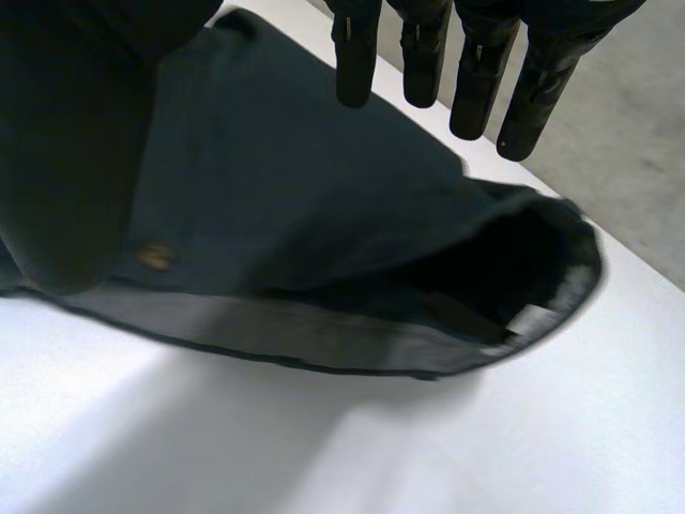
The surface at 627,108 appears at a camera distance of 57.7 centimetres.
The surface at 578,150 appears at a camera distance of 63.1 centimetres.
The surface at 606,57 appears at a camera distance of 56.8 centimetres.
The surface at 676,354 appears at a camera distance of 54.5 centimetres.
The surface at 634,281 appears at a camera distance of 60.5 centimetres.
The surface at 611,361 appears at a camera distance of 49.8 centimetres.
